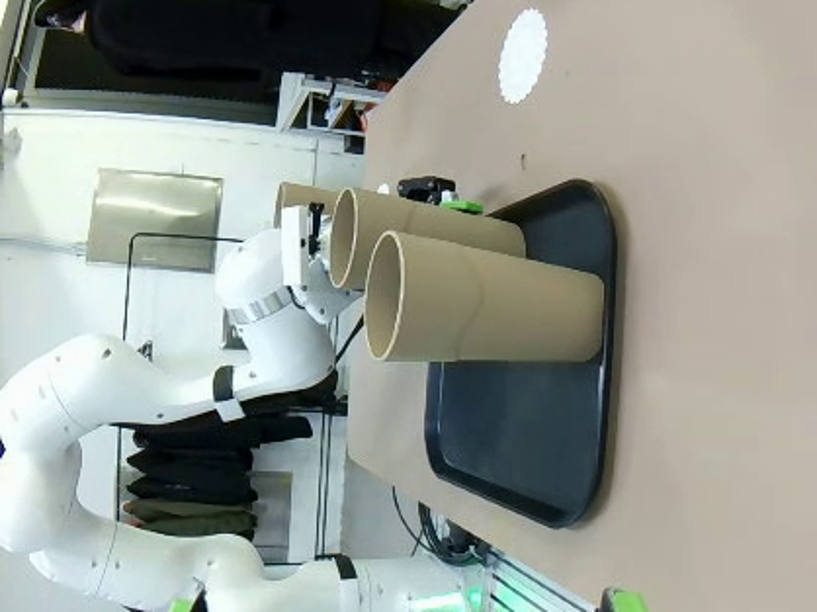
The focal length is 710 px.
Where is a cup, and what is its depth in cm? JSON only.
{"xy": [446, 302], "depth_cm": 43.2}
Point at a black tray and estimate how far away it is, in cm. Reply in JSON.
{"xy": [515, 429], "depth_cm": 61.4}
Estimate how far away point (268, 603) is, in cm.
93.2
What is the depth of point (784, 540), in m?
0.32
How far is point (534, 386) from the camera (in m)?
0.58
